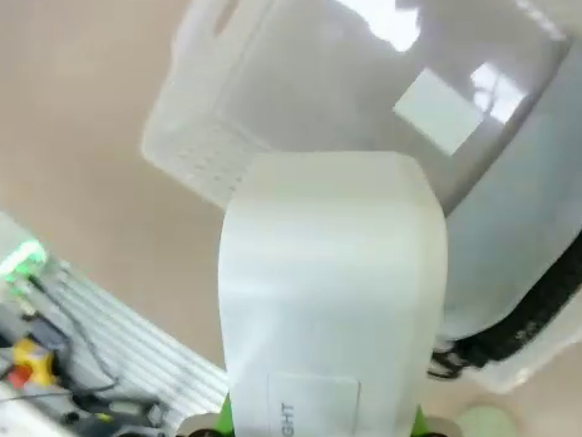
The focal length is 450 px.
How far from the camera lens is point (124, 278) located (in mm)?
422

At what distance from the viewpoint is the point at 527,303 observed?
0.205 m

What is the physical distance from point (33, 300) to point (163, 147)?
0.527 m

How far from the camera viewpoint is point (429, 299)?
84 mm

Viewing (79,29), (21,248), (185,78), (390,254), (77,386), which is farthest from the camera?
(77,386)

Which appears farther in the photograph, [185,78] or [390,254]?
[185,78]

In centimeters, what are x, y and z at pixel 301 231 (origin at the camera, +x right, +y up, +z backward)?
(0.2, -0.2, -8.5)

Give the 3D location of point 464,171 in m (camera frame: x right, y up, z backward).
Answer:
(0.116, 0.033, -0.290)

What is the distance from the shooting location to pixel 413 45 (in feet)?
0.868

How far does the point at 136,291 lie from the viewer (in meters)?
0.427

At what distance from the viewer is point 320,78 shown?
0.953ft

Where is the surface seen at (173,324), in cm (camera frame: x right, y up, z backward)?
(-11.7, -10.4, -43.3)

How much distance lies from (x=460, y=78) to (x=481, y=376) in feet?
0.631

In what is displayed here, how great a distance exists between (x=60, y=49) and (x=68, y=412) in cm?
76.2

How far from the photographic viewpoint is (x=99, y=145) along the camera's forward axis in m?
0.361

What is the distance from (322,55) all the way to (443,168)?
109 mm

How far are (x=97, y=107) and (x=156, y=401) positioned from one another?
0.580 metres

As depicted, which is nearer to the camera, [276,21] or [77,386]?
[276,21]

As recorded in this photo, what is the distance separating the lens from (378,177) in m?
0.098

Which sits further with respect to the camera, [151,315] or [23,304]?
[23,304]

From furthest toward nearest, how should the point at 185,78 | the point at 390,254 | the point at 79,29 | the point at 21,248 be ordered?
the point at 21,248 > the point at 79,29 > the point at 185,78 > the point at 390,254

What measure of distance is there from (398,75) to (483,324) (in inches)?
6.29

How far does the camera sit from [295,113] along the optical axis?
30.6 cm
